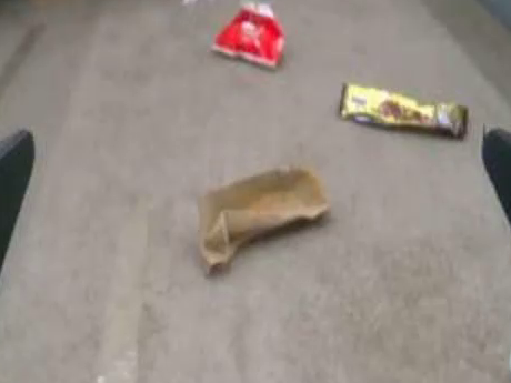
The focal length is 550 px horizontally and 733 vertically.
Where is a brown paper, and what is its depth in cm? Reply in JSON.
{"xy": [259, 209], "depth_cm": 71.7}
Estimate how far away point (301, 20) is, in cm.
130.5
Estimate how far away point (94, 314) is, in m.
0.661
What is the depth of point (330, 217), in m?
0.758
